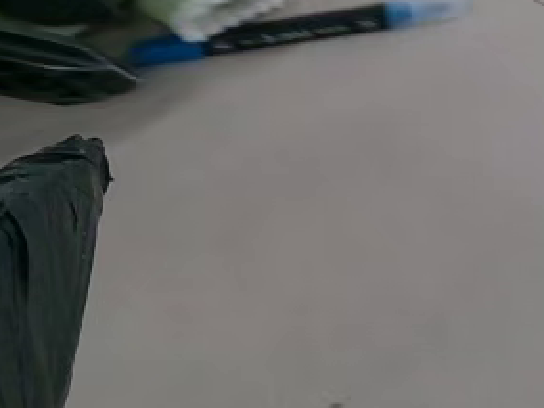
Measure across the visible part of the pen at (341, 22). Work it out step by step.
Physical size ≈ 14.6 cm
Endpoints: (128, 56), (467, 3)
Size in the image = √((467 − 128)² + (56 − 3)²) = 343 px
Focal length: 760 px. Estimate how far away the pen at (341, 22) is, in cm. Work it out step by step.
Distance from the camera = focal length × physical size / size in the image = 760 × 14.6 / 343 = 32.3 cm
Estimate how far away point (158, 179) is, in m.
0.28
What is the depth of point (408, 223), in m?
0.24
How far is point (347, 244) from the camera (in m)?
0.24
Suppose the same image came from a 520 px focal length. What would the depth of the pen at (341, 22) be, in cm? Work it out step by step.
Distance from the camera = focal length × physical size / size in the image = 520 × 14.6 / 343 = 22.1 cm
